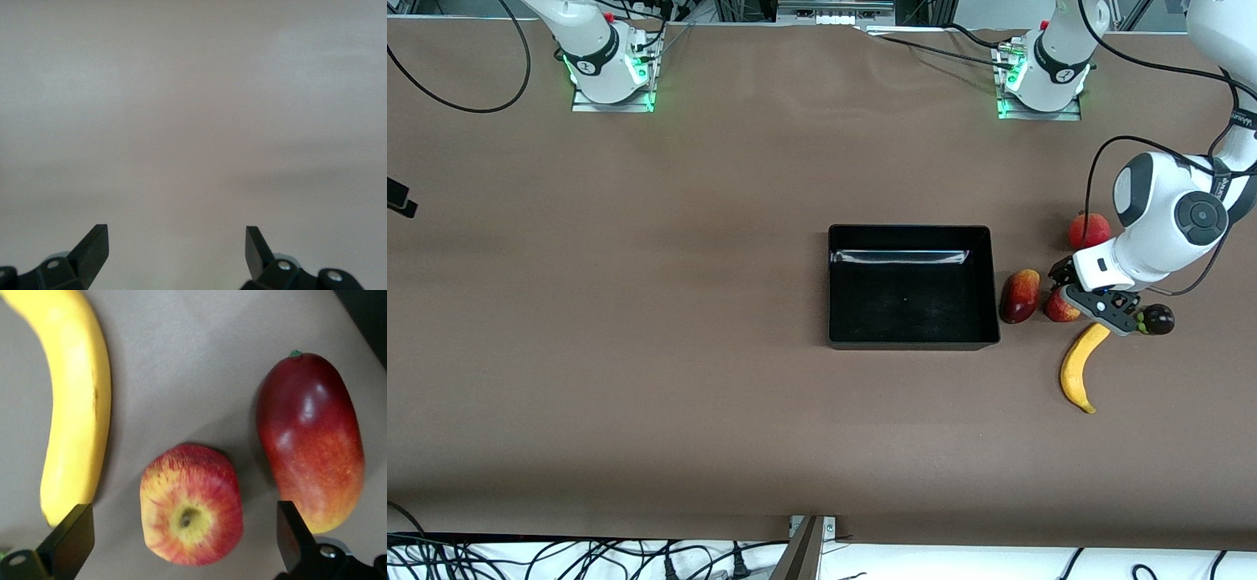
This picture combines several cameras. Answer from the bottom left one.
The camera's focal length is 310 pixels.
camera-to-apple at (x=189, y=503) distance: 0.18m
